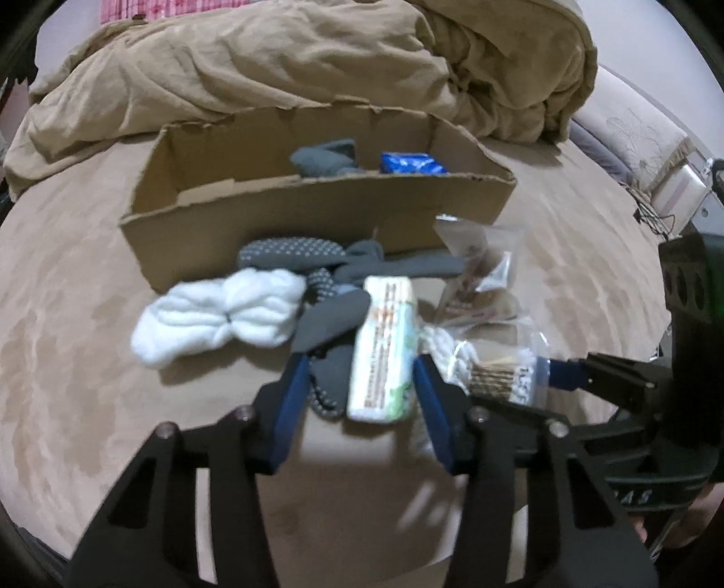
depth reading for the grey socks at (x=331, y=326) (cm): 11.3
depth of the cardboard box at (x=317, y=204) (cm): 13.0
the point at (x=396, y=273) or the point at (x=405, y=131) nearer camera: point at (x=396, y=273)
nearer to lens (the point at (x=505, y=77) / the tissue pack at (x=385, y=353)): tissue pack at (x=385, y=353)
